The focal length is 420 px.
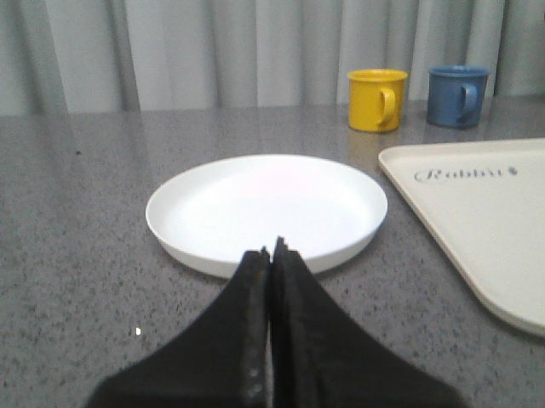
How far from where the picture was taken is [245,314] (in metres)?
0.082

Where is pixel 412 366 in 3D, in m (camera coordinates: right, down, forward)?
(0.022, 0.029, 0.066)

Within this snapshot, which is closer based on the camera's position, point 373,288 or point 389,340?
point 389,340

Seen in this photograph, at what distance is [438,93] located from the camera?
1.836ft

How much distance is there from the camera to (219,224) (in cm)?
33.3

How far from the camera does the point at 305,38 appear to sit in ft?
2.276

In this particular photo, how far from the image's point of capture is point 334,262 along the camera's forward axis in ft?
0.876

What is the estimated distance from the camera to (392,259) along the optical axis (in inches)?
11.03

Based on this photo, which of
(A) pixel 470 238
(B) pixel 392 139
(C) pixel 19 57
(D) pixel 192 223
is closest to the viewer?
(A) pixel 470 238

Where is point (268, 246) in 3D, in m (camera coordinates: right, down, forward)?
(-0.003, 0.044, 0.300)

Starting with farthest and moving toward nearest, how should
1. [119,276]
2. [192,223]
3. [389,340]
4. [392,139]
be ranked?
[392,139] > [192,223] > [119,276] > [389,340]

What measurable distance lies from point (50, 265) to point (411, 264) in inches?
9.60

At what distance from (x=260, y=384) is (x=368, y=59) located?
0.705 meters

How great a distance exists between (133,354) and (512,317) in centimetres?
19.3

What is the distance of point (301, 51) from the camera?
692 millimetres

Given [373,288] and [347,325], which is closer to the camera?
[347,325]

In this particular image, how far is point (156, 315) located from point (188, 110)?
52.7cm

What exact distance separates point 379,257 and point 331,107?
1.507 ft

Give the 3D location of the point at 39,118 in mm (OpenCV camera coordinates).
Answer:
(-383, -109, 690)

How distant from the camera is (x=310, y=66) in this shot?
2.337 ft

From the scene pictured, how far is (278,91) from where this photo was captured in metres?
0.715

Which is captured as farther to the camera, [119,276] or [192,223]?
[192,223]

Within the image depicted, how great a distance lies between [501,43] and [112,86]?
0.658 meters
